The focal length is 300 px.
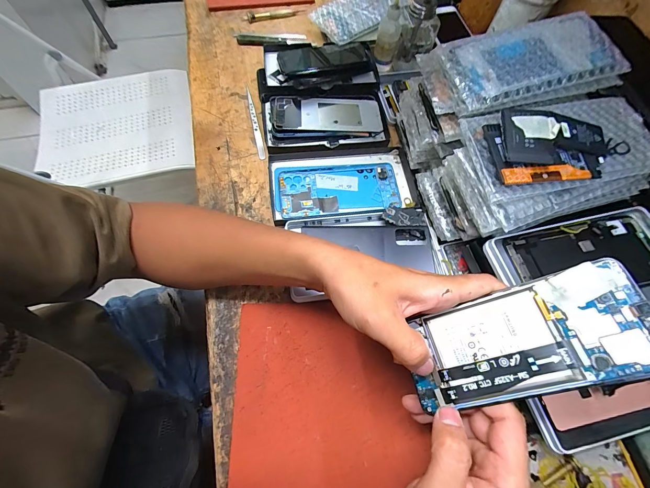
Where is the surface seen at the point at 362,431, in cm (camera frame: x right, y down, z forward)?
(3.7, 18.2, 29.3)

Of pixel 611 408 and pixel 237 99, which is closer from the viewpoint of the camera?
pixel 611 408

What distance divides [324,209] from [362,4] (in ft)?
1.24

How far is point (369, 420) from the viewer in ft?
0.98

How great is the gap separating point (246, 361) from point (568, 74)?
0.42 metres

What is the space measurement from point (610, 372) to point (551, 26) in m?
0.33

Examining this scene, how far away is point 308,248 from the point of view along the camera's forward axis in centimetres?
25.4

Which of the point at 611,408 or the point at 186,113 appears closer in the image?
the point at 611,408

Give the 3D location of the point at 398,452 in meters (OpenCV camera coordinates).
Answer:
(0.070, 0.198, 0.287)

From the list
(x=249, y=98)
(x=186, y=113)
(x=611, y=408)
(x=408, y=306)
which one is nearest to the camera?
(x=408, y=306)

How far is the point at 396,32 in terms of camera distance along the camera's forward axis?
452 millimetres

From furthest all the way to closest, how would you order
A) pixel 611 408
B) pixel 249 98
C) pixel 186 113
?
pixel 186 113 > pixel 249 98 > pixel 611 408

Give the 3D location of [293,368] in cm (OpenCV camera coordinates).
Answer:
(-3.2, 12.9, 31.2)

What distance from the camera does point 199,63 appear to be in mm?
482

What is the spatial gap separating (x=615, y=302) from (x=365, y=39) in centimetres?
49.9

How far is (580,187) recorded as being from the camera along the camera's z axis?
0.28 m

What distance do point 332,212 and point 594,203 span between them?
27.2cm

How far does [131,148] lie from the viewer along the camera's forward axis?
746mm

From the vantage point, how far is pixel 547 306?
0.681 feet

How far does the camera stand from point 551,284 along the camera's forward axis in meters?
0.21

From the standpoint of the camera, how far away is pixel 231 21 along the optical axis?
521 millimetres

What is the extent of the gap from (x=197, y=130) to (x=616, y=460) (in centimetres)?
61.4

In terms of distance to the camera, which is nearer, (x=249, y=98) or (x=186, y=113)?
(x=249, y=98)
